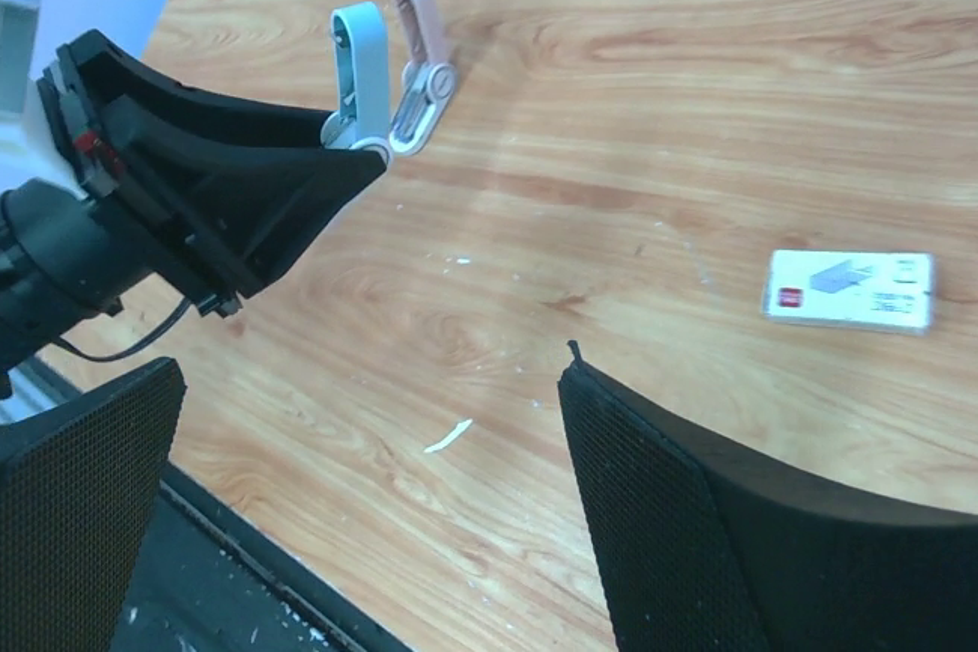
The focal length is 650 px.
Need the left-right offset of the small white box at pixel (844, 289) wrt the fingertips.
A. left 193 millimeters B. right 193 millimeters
B

